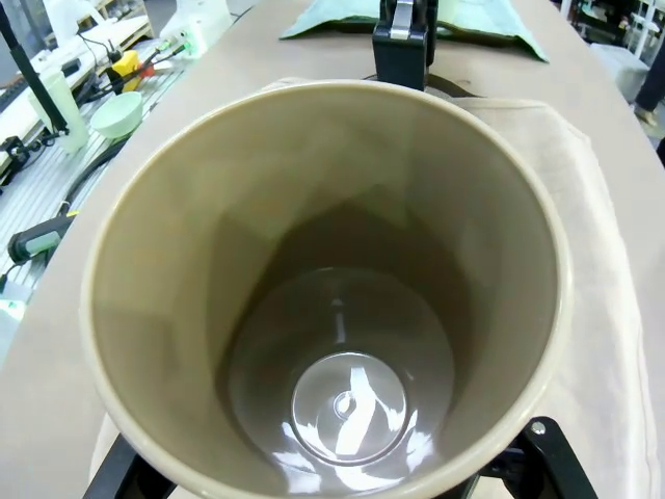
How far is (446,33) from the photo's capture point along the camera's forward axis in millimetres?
424

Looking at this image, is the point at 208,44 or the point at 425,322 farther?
the point at 208,44

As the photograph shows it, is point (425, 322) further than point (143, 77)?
No

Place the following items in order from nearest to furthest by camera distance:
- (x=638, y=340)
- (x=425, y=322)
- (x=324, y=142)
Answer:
(x=324, y=142), (x=425, y=322), (x=638, y=340)

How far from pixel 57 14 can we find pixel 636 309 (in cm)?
115.9

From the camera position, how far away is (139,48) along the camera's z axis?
0.83m

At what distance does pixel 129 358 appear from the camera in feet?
0.26

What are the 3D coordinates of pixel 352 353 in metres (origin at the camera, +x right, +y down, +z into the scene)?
(0.006, 0.038, 0.149)

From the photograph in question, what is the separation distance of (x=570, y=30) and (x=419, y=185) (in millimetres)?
653

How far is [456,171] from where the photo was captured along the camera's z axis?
0.321 ft

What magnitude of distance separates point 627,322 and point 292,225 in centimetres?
22.7

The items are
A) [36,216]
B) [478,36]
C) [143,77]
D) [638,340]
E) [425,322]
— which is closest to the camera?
[425,322]

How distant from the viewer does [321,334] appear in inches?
5.87

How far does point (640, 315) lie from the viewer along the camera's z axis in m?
0.20

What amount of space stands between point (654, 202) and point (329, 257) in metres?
0.32

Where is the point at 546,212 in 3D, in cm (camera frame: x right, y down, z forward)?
(4.5, -1.0, 7.3)

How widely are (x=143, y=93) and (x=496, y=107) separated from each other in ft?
2.41

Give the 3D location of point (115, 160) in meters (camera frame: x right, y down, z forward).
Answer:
(-0.236, -0.104, 0.344)

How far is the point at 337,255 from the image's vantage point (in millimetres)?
147

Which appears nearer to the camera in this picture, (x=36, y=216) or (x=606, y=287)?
(x=606, y=287)

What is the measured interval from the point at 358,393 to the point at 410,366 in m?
0.02

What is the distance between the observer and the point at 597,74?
39.0 cm

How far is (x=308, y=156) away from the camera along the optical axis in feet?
0.38
